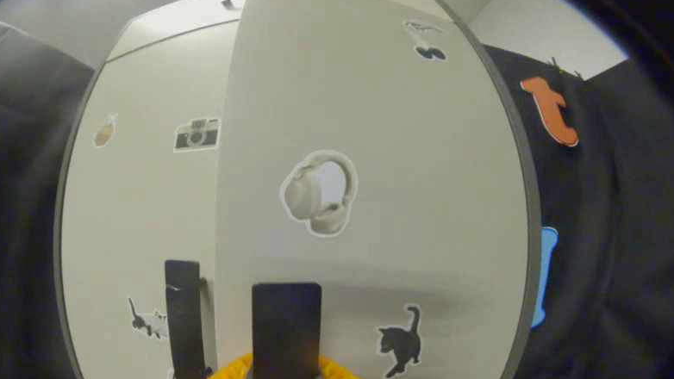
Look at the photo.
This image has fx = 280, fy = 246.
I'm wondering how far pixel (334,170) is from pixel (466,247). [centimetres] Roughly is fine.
~11 cm

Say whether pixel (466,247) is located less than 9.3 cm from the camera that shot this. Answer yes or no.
No

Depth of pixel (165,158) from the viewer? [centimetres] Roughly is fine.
Around 24 cm.

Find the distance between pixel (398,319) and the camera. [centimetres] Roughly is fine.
About 16 cm from the camera.

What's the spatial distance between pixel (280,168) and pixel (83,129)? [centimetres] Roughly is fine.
About 30 cm, straight-line.

